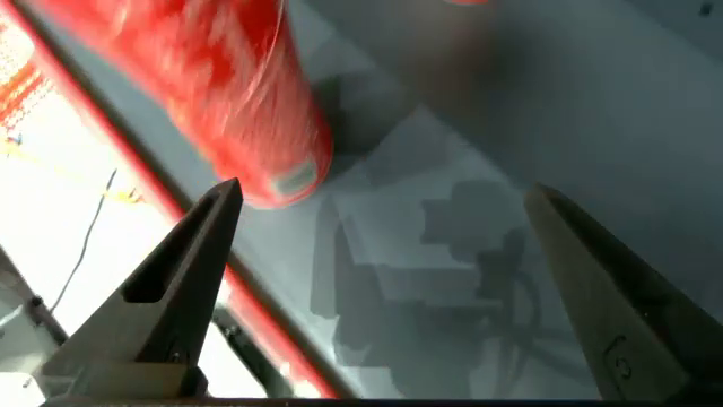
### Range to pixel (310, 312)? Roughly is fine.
around 21 centimetres

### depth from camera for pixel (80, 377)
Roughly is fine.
around 6 centimetres

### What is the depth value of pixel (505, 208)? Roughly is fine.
around 22 centimetres

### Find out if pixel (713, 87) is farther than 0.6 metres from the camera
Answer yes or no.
no

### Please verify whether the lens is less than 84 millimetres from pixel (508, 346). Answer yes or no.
no

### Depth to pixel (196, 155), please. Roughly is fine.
around 23 centimetres

